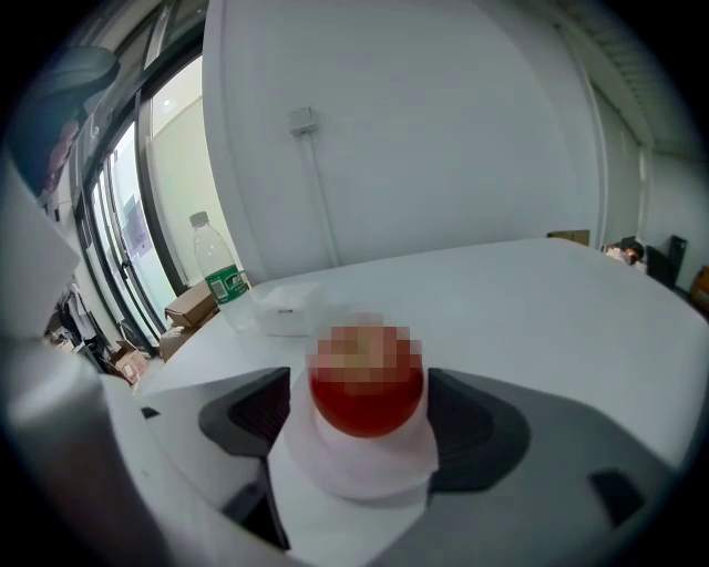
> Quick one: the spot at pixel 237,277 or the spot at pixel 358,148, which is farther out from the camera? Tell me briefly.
The spot at pixel 358,148 is farther.
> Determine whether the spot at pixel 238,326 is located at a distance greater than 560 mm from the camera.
no
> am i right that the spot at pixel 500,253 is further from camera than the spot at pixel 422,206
no
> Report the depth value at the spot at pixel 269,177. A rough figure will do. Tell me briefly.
About 470 mm from the camera.
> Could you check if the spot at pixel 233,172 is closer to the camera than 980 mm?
yes
